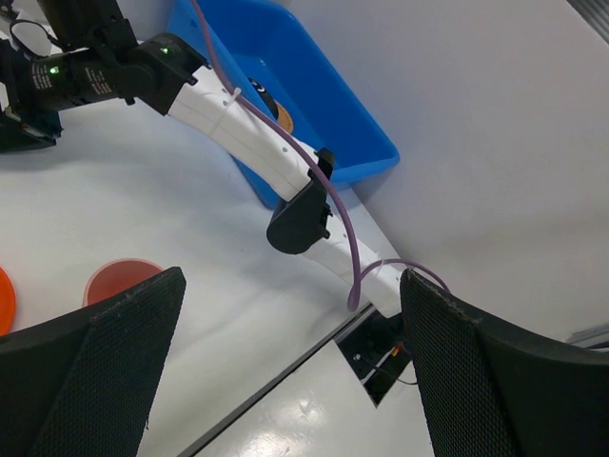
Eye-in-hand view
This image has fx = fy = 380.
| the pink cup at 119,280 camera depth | 0.378m. |
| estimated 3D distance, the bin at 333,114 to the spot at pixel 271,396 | 0.680m. |
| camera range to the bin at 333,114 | 0.933m. |
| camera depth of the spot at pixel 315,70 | 0.939m. |
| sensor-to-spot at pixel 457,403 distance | 0.090m. |
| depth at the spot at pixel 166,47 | 0.395m. |
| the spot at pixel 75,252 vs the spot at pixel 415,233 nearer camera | The spot at pixel 75,252. |
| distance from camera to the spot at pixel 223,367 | 0.493m. |
